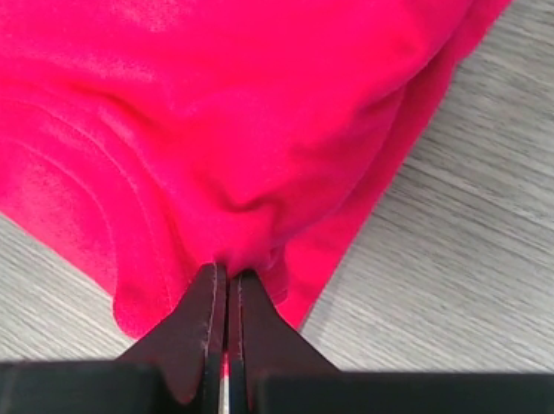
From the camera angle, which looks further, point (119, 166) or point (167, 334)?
point (119, 166)

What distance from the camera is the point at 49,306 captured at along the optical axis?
9.98 inches

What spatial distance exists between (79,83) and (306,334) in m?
0.12

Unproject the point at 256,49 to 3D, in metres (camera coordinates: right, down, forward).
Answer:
(-0.006, -0.046, 0.171)

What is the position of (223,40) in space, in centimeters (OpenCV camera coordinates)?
(-1.6, -5.0, 17.5)

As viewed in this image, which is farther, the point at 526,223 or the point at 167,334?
the point at 526,223

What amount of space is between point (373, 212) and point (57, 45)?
122mm

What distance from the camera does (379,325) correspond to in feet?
0.65

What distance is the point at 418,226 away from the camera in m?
0.19

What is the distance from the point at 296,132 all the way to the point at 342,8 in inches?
1.46

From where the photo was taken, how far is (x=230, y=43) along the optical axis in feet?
0.57

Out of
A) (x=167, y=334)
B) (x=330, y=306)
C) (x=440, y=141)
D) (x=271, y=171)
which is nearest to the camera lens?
(x=167, y=334)

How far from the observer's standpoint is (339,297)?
7.95 inches

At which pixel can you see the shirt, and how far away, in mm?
[193,49], 179 mm

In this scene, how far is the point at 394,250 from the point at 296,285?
0.03m

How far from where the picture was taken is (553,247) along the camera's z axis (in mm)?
174

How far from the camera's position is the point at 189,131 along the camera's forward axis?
6.87 inches

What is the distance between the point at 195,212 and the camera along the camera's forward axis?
6.37 inches
